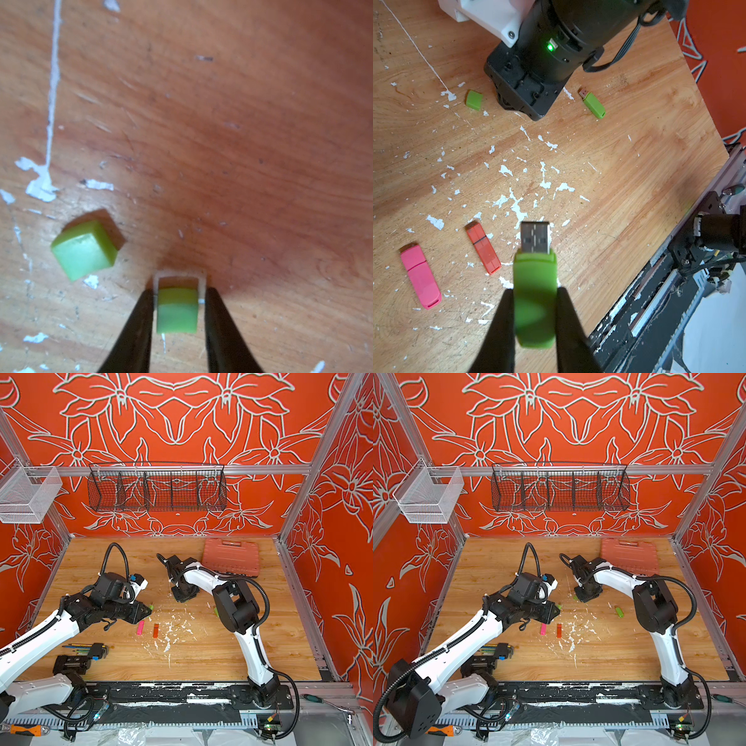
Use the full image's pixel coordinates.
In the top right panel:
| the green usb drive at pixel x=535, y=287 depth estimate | 3 inches |
